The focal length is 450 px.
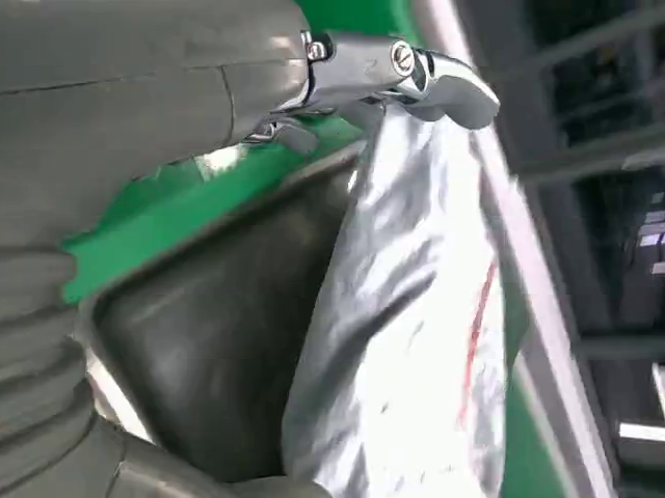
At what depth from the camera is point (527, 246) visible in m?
2.34

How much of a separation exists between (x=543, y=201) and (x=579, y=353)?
83.2cm

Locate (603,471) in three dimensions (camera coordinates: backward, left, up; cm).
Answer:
(-238.6, -144.6, -119.2)

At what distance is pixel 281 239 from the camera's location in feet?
0.85

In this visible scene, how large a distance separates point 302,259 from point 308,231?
0.062ft

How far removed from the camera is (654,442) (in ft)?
7.61

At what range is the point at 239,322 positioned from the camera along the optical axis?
226 mm

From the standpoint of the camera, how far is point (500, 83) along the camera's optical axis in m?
2.29

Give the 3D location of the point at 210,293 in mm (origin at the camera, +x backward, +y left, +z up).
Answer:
(-214, 59, -21)

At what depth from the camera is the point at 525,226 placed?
2.35 m

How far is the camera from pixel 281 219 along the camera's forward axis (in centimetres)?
26.1

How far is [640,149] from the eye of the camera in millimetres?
1941

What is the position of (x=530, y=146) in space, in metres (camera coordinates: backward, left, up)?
(-2.373, -1.046, 0.542)

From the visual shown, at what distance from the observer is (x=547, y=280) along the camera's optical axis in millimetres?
2376
